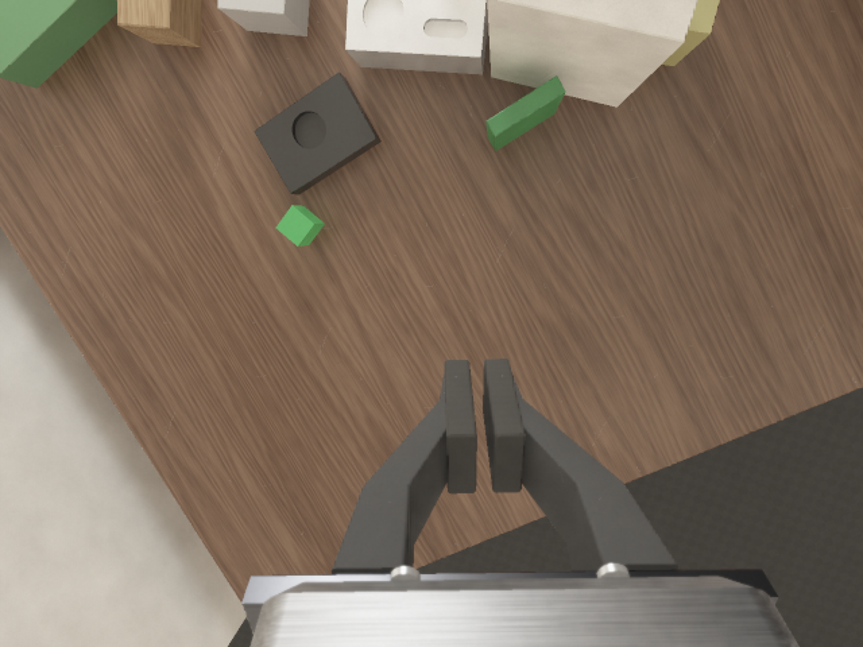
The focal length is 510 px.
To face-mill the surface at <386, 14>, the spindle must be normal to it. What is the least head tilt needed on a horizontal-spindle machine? roughly 90 degrees
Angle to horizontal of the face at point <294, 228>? roughly 0 degrees
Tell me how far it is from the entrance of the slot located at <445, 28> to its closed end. roughly 0.004 m
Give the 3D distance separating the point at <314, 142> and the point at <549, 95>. roughly 0.200 m
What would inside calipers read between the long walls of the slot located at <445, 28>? roughly 0.013 m
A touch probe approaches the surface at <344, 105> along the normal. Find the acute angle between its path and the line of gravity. roughly 0 degrees
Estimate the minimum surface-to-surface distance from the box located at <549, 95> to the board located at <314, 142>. roughly 0.091 m
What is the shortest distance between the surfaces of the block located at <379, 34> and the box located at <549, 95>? roughly 0.045 m
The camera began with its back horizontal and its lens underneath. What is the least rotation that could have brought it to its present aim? roughly 13 degrees
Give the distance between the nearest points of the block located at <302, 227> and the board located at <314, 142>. roughly 0.011 m
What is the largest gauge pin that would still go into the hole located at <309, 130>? roughly 0.030 m
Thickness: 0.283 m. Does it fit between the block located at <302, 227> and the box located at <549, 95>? nope
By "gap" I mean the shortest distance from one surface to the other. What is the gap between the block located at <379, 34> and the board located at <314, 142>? roughly 0.016 m
